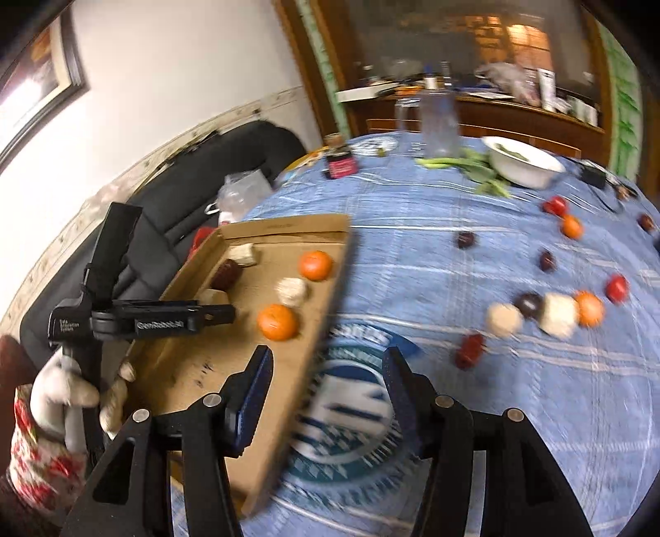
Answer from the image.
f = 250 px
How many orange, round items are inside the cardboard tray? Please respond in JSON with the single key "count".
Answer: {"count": 2}
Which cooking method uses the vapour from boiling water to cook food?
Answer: Steaming.
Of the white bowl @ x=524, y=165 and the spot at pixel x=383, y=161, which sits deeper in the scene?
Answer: The spot at pixel x=383, y=161.
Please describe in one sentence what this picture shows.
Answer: A robot-style gripper is positioned over a table covered with a blue cloth, on which there are scattered small food-like items, a cardboard tray and a bowl, while a gloved hand holds another black device at the left.
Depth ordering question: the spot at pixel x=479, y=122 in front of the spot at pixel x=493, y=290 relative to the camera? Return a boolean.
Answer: False
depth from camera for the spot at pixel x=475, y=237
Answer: ~9.7 in.
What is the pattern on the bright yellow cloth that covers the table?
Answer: The cloth is blue, with pale lines.
